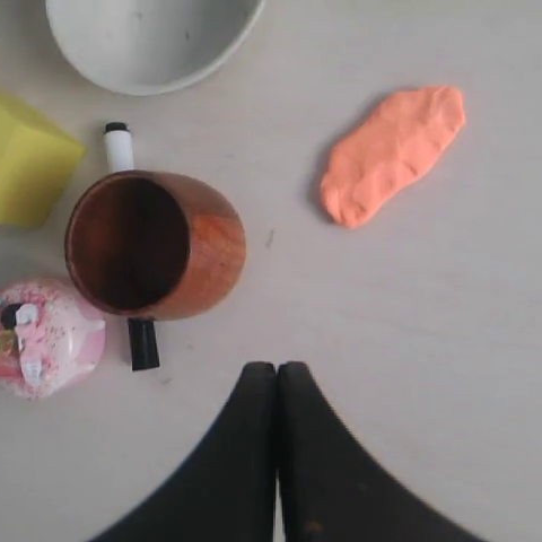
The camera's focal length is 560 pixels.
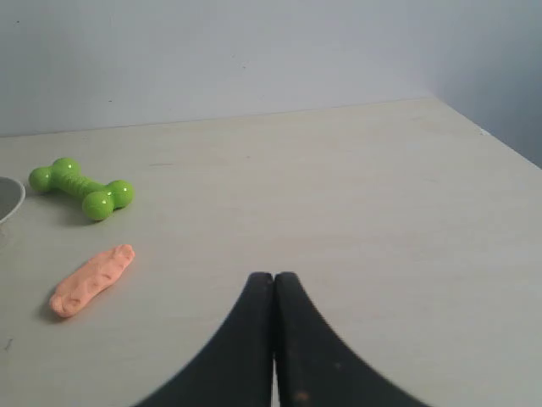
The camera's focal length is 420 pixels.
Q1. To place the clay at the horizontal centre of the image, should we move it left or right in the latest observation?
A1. right

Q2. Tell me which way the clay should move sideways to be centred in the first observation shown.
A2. left

